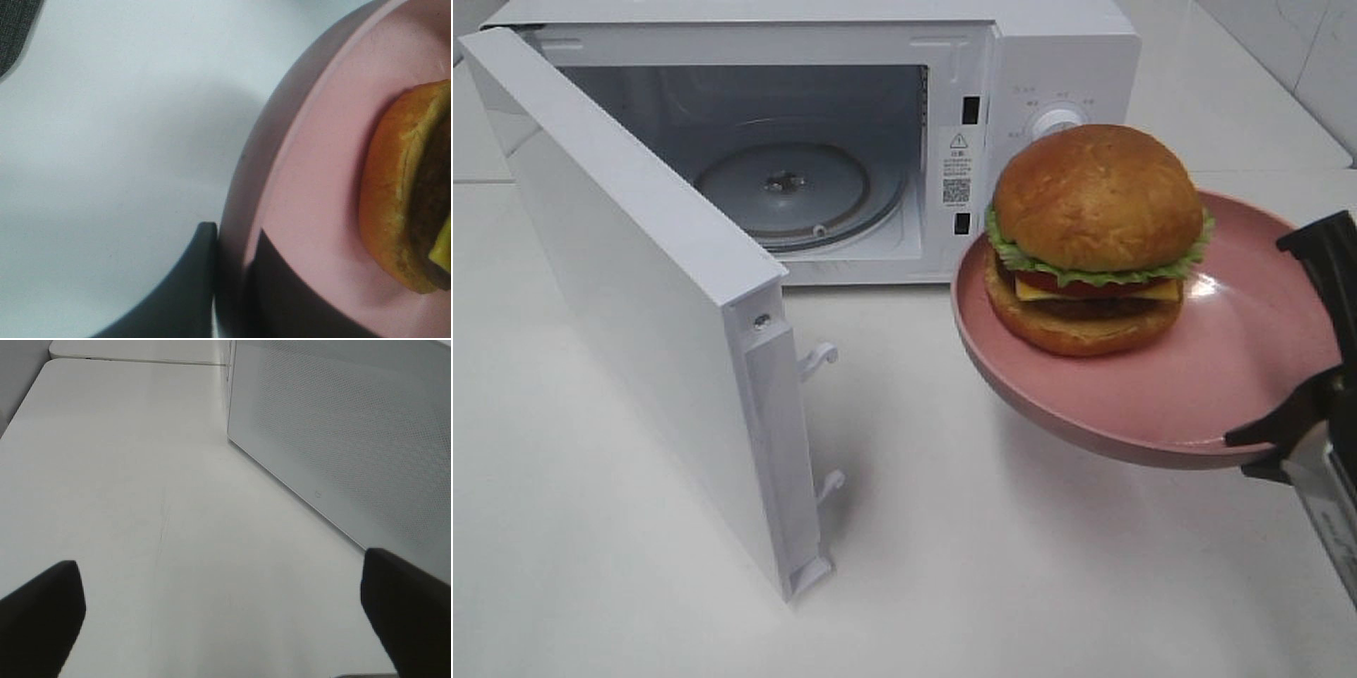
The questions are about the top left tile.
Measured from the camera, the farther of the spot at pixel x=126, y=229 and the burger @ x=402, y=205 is the spot at pixel x=126, y=229.
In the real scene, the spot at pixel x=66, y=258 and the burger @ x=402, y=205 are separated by 22 cm, point to point.
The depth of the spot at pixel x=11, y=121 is 21 cm.
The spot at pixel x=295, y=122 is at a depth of 9 cm.
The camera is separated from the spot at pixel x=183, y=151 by 29 cm.
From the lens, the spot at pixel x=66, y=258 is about 25 cm away.
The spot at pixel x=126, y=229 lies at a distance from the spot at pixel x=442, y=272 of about 21 cm.
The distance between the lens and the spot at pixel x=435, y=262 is 14 cm.
